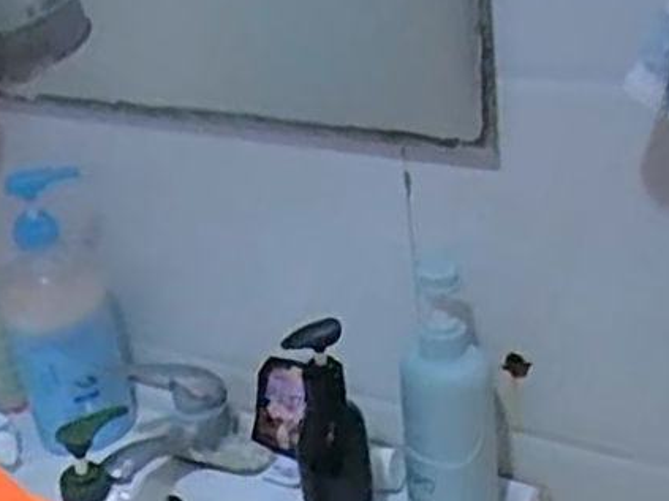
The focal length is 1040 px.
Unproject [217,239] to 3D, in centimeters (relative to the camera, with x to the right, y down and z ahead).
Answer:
(-10.2, -1.0, 94.2)

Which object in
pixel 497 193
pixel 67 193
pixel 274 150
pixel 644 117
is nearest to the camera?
pixel 644 117

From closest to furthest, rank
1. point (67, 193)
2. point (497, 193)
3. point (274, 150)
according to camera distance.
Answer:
point (497, 193) < point (274, 150) < point (67, 193)

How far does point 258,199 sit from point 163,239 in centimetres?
12.0

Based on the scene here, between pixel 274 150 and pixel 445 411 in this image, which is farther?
pixel 274 150

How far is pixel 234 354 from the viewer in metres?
0.978

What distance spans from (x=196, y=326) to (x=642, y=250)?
441 mm

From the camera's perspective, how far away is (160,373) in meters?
0.938

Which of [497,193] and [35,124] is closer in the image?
[497,193]

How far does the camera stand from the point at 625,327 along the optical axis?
0.787m

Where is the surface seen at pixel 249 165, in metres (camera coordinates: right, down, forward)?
(-0.069, -0.071, 0.880)

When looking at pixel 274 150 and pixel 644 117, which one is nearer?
pixel 644 117

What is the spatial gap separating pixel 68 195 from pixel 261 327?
0.215 metres

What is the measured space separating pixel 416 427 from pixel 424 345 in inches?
2.56

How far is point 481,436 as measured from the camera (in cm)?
76.4

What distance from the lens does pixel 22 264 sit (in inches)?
37.69

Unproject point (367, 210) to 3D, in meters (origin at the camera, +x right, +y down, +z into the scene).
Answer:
(0.028, -0.032, 0.829)

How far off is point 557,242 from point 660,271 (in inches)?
3.18

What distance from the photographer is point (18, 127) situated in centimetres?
98.3

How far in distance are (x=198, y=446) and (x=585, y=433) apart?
346mm

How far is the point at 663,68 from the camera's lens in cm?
60.3

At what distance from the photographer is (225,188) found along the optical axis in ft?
2.986

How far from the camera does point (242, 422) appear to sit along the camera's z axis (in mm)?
993
